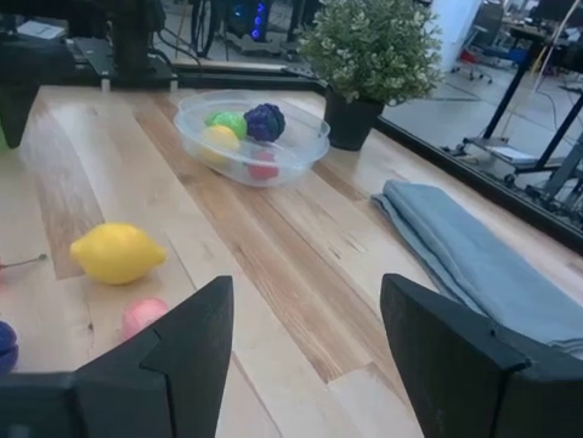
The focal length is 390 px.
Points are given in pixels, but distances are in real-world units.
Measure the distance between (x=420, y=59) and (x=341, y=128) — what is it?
136 millimetres

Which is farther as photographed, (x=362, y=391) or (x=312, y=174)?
(x=312, y=174)

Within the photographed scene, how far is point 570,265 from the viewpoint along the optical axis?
45.8 cm

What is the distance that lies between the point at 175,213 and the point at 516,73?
3702 mm

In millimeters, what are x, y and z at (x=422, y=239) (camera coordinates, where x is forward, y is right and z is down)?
(417, 135, 21)

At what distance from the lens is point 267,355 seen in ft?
0.85

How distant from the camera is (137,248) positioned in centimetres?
26.5

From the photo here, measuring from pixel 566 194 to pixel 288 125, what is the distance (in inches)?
125.19

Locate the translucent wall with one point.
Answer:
(253, 138)

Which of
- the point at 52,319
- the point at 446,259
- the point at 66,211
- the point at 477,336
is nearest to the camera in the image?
the point at 477,336

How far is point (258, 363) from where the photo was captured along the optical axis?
253 mm

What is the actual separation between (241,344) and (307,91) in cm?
64.9

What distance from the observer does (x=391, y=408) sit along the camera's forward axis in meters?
0.25

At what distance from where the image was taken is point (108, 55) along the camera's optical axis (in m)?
0.62

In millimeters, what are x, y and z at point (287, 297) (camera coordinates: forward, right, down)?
(309, -4, 61)

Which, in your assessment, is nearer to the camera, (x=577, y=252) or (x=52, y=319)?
(x=52, y=319)

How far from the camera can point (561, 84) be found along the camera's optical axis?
3419mm

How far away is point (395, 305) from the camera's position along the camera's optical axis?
0.10m
